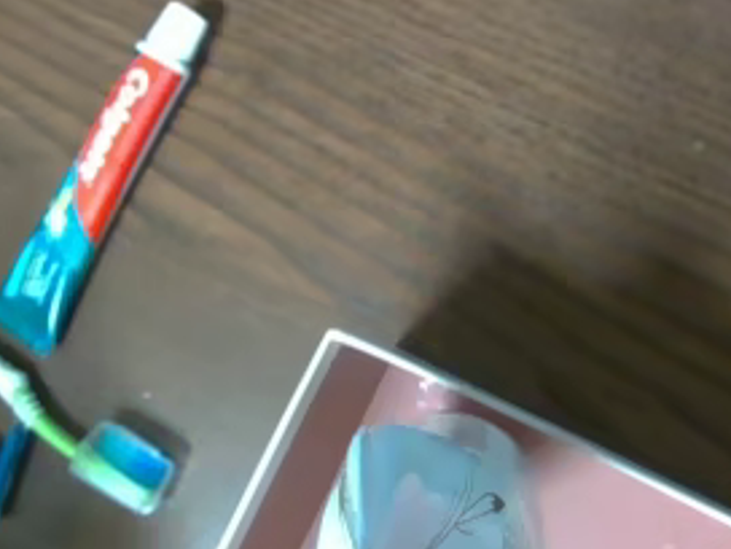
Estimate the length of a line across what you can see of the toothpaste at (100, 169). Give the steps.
Physical size: about 14.5 cm
Opposite edges: (17, 337), (182, 7)
Size in pixels = sqrt((182 - 17)^2 + (337 - 7)^2) = 369 px
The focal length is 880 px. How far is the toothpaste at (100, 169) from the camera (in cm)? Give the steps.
Depth = focal length * physical size / size in pixels = 880 * 14.5 / 369 = 34.6 cm
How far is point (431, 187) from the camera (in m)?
0.329
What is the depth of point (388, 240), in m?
0.331
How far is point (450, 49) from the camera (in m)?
0.331
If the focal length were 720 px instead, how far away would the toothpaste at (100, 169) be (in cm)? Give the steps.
Depth = focal length * physical size / size in pixels = 720 * 14.5 / 369 = 28.3 cm
